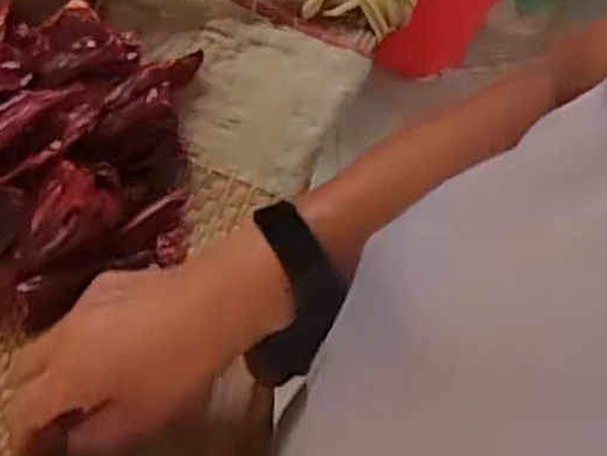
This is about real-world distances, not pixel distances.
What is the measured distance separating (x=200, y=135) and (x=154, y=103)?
0.152 feet

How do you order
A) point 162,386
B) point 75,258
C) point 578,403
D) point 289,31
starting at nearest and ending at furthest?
point 578,403, point 162,386, point 75,258, point 289,31

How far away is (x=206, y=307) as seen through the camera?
1.407 feet

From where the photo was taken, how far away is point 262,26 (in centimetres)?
61.3

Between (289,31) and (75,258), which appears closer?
(75,258)

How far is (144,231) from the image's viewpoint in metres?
0.542

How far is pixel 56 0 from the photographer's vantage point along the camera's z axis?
0.597 metres

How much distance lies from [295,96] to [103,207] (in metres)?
0.156

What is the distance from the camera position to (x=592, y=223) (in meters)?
0.236

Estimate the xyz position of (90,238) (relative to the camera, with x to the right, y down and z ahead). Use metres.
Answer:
(-0.132, 0.007, 0.525)

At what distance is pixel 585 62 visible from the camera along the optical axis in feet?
1.383

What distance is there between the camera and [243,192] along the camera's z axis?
1.842 feet

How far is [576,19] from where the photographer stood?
1.850 meters

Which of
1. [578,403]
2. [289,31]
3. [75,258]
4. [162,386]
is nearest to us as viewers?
[578,403]

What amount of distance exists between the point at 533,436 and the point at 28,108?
388mm

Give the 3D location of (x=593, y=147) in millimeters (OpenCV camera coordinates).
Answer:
(81, -23, 258)

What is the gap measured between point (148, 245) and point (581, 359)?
36.0 cm

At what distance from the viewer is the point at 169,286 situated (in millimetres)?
437

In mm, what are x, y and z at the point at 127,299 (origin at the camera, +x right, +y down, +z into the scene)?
(-90, 36, 435)

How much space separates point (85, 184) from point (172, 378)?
0.439ft

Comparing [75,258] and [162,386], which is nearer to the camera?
[162,386]

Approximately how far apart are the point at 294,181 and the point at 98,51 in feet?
0.505

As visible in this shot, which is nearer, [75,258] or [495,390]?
[495,390]
